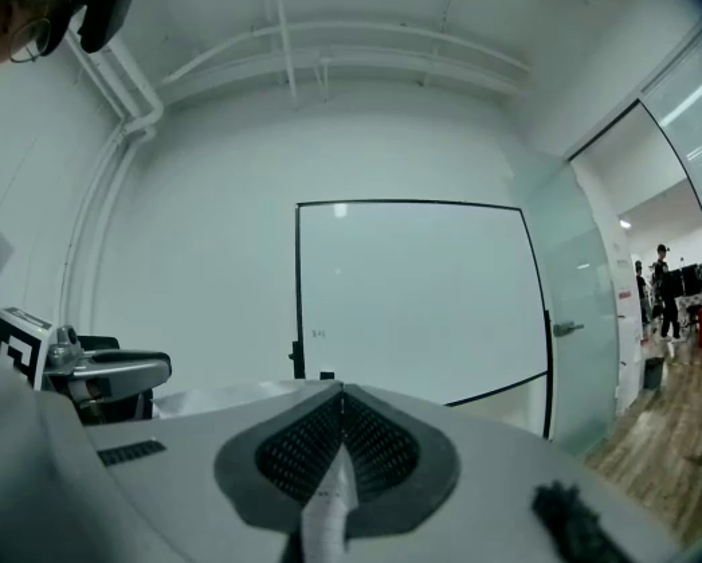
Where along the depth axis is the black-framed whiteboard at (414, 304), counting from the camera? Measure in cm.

75.0 centimeters

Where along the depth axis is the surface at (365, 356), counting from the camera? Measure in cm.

70.4 centimeters

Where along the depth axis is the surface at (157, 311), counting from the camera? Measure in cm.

96.9 centimeters

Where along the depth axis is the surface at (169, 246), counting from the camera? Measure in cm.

106.1 centimeters

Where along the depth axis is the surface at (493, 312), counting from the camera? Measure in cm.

76.3 centimeters

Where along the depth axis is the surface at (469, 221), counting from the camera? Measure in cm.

83.5 centimeters

